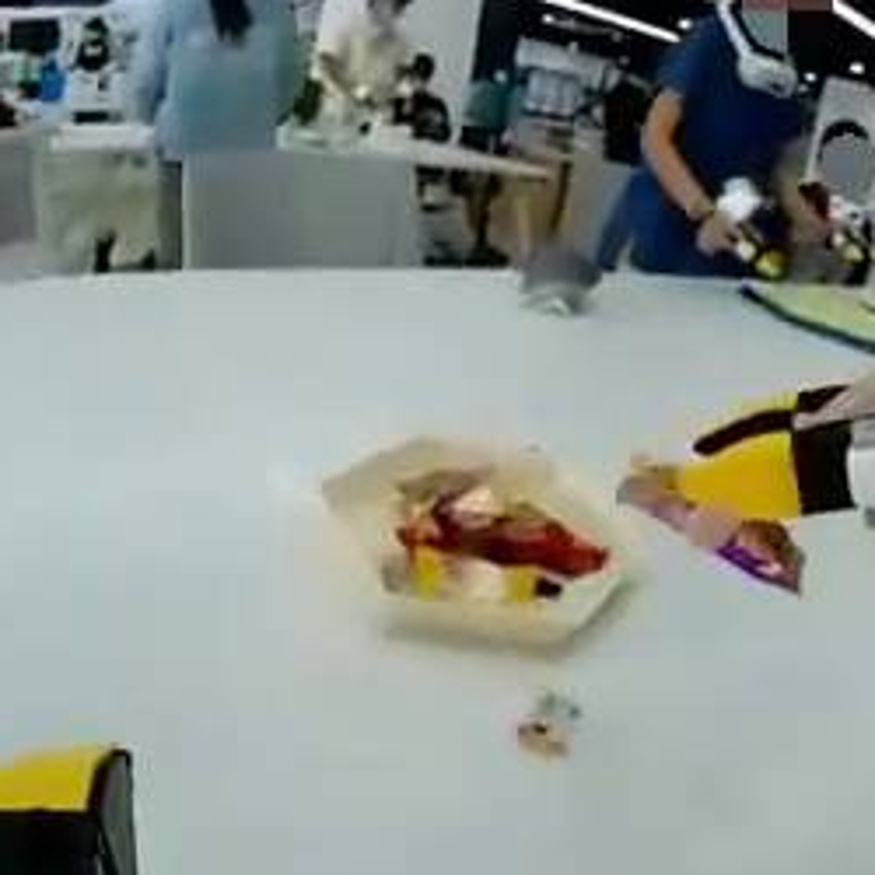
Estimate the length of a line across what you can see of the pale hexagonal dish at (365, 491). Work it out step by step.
Physical span ~ 19.6 cm
Opposite edges: (336, 523), (634, 563)
Span in the image = sqrt((634 - 336)**2 + (563 - 523)**2) = 301 px
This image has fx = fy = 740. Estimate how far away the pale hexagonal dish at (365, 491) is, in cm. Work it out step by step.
Distance from the camera = focal length * physical span / span in the image = 740 * 19.6 / 301 = 48.2 cm
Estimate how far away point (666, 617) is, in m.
0.464
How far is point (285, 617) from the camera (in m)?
0.395
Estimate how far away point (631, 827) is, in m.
0.305
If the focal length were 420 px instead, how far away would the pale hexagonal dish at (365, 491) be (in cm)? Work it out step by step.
Distance from the camera = focal length * physical span / span in the image = 420 * 19.6 / 301 = 27.3 cm
